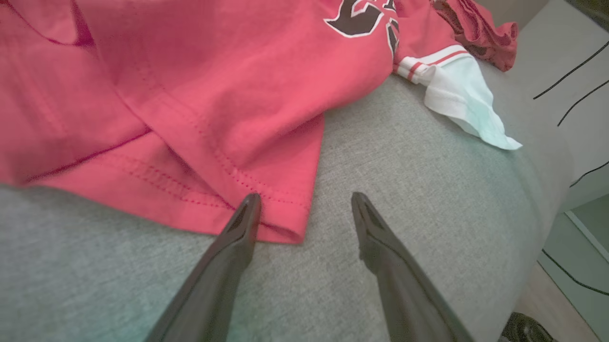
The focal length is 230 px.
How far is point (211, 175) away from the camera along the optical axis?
0.304ft

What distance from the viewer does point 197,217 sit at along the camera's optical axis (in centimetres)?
8.8

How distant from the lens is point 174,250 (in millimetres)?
81

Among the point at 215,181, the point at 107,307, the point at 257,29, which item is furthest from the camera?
the point at 257,29

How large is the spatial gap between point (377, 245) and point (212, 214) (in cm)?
6.2

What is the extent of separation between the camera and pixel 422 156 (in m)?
0.16

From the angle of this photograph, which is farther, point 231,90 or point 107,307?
point 231,90

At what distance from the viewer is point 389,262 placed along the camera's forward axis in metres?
0.07

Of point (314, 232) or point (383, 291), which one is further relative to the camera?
point (314, 232)

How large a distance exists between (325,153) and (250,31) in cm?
7.8

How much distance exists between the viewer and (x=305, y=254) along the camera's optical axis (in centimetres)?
9.8

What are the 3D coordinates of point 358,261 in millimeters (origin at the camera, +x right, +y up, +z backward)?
(25, -37, -107)

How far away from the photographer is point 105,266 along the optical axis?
7.2cm

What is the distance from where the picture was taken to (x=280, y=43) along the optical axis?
131 mm

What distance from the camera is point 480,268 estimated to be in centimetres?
14.1

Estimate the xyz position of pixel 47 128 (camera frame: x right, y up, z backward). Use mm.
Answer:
(-81, 17, -69)

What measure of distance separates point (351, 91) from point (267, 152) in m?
0.06

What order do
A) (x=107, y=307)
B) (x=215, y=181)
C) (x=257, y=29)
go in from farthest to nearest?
(x=257, y=29) > (x=215, y=181) > (x=107, y=307)

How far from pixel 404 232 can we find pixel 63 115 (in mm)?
151

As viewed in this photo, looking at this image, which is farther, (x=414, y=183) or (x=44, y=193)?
(x=414, y=183)

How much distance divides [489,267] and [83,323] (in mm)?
200

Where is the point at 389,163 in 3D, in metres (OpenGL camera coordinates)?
(0.052, 0.011, -0.142)

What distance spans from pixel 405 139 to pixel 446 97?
0.06 m
